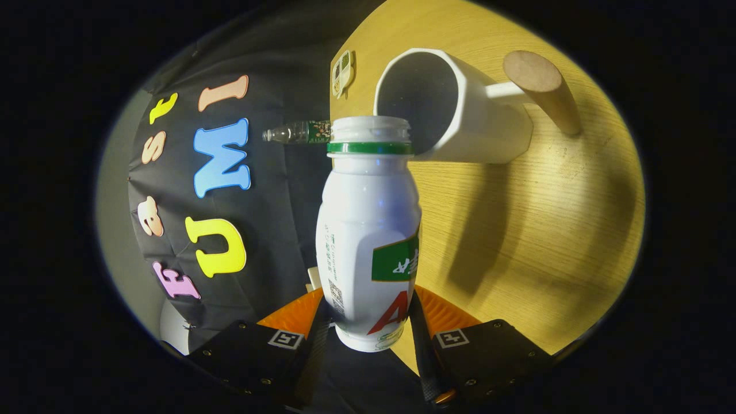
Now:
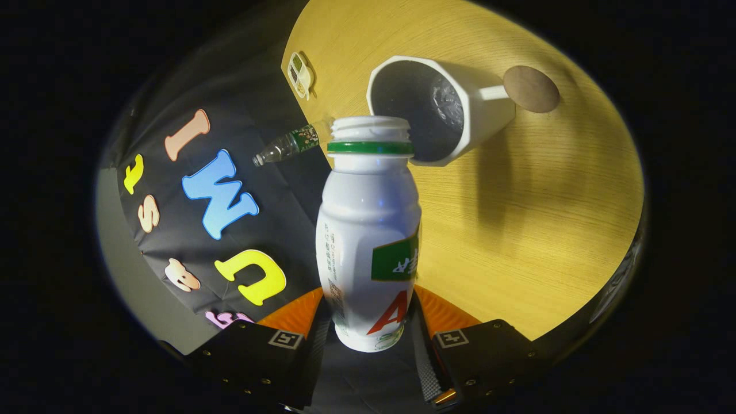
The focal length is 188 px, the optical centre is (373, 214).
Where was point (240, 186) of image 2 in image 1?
[243, 157]
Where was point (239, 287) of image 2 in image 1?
[197, 252]
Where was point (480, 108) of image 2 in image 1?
[480, 103]
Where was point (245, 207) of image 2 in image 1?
[239, 178]
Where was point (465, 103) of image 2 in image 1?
[461, 92]
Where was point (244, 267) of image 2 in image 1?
[211, 234]
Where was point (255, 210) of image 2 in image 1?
[246, 185]
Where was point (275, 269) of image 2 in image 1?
[239, 248]
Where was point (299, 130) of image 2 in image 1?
[316, 122]
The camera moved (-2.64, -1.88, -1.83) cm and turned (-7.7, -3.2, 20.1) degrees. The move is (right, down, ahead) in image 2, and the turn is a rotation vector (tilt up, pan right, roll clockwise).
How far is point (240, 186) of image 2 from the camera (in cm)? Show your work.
Same point in image 1: (243, 157)
Lens distortion: too large to triangulate
Depth by eye ≈ 62.2 cm
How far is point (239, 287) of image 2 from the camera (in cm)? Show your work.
Same point in image 1: (197, 252)
Lens distortion: too large to triangulate
Depth by eye ≈ 67.4 cm
